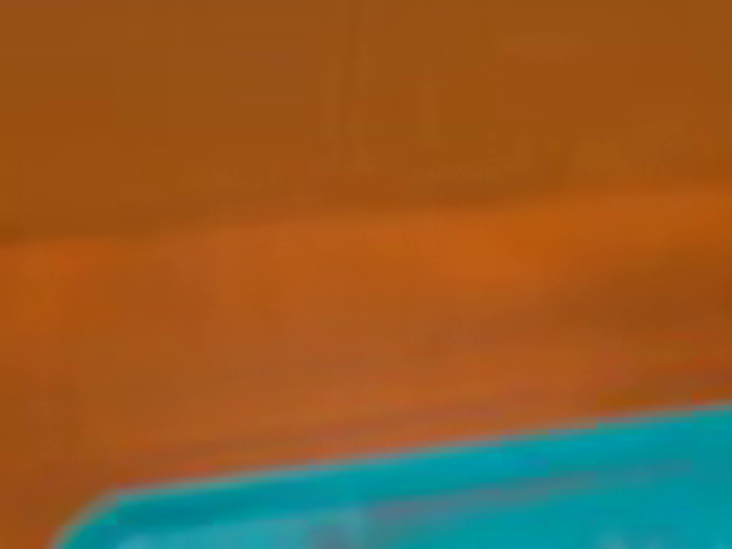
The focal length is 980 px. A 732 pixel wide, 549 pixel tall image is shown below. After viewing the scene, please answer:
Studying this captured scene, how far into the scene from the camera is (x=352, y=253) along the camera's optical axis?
0.597 meters

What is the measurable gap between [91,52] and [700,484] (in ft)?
1.272

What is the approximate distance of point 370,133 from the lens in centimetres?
59.7

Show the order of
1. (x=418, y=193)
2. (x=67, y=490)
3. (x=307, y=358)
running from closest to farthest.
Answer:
1. (x=67, y=490)
2. (x=307, y=358)
3. (x=418, y=193)

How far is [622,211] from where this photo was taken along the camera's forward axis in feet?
2.133

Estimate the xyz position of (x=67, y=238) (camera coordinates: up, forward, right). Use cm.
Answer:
(2.2, 58.0, -18.1)

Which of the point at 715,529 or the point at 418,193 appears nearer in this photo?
the point at 715,529

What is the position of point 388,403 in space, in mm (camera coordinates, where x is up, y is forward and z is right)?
(-69, 519, 11)

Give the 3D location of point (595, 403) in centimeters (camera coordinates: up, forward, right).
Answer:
(-7.0, 53.4, 12.3)

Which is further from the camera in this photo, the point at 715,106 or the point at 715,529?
the point at 715,106

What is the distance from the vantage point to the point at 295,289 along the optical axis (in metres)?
0.570

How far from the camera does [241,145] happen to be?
0.579 metres

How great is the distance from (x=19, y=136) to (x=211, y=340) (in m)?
0.157

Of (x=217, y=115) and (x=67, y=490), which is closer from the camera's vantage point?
(x=67, y=490)

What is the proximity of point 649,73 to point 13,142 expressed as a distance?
0.384 metres

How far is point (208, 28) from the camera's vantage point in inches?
20.54

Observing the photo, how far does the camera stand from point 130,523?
0.443m

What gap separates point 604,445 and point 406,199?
212mm

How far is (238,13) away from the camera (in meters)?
0.520

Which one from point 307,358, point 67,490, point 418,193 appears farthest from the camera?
point 418,193

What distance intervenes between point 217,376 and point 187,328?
0.123 feet

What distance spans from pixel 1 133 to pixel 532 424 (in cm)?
33.2

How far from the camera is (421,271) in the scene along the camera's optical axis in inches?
23.32
